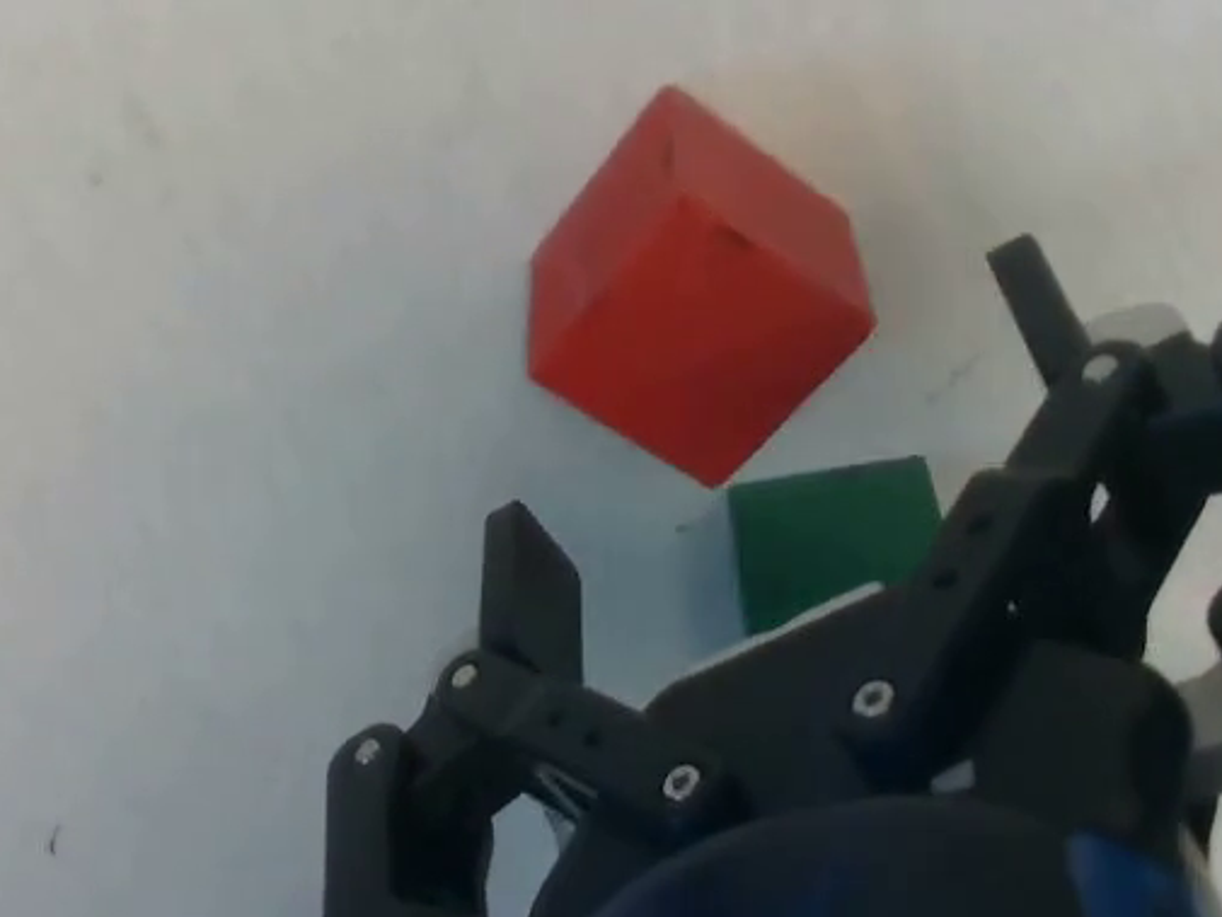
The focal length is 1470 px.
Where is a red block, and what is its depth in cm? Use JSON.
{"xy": [700, 296], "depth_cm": 27.5}
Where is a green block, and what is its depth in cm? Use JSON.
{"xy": [819, 533], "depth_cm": 34.8}
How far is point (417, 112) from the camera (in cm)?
30.3
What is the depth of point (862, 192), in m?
0.314
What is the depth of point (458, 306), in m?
0.332
